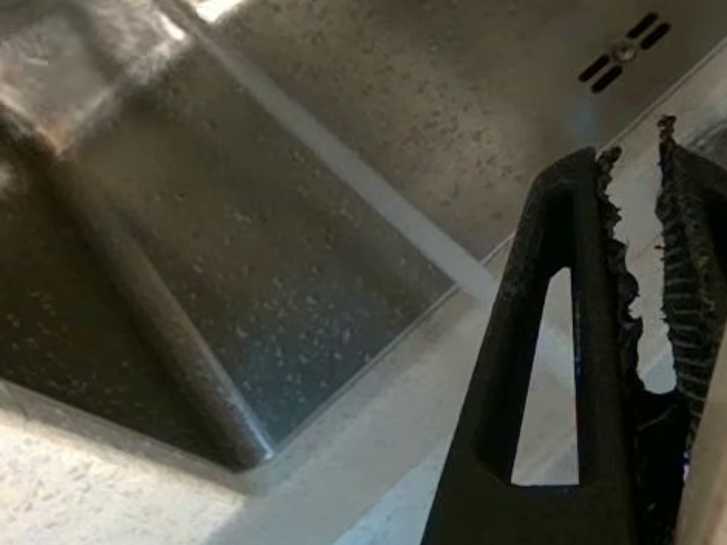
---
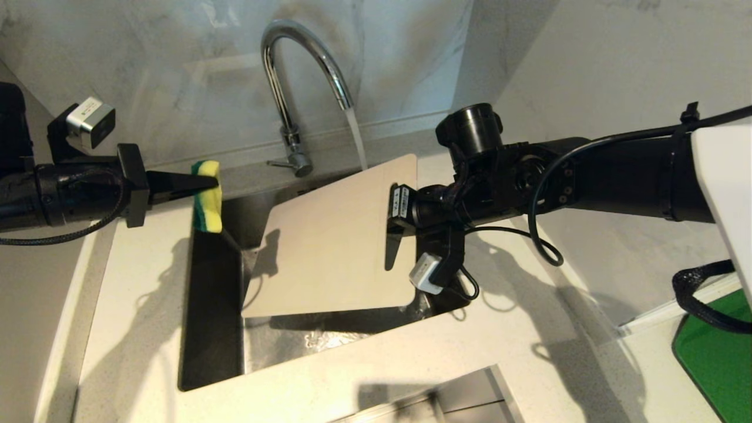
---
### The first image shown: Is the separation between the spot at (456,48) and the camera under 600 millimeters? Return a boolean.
true

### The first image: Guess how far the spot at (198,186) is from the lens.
485 millimeters, roughly.

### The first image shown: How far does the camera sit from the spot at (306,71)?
About 487 millimeters.

